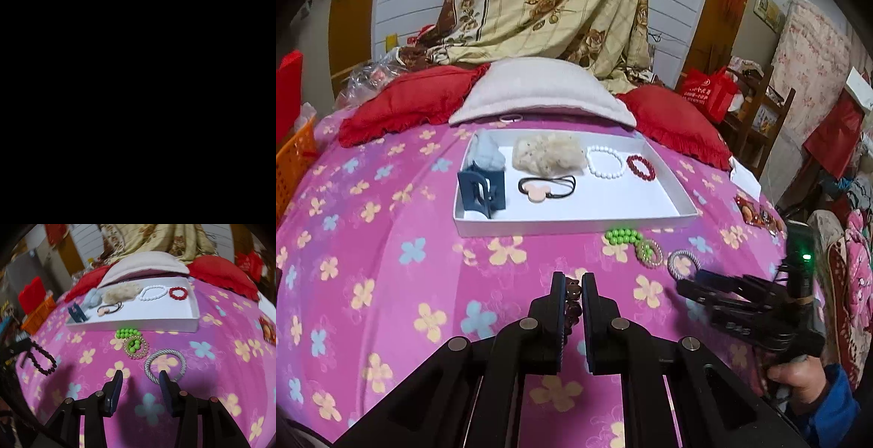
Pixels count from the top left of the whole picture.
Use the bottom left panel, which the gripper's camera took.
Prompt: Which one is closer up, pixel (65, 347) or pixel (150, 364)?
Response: pixel (150, 364)

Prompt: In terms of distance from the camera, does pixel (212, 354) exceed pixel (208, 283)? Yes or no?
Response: No.

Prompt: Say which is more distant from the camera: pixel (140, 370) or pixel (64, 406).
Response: pixel (140, 370)

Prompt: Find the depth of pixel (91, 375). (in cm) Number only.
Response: 16.6

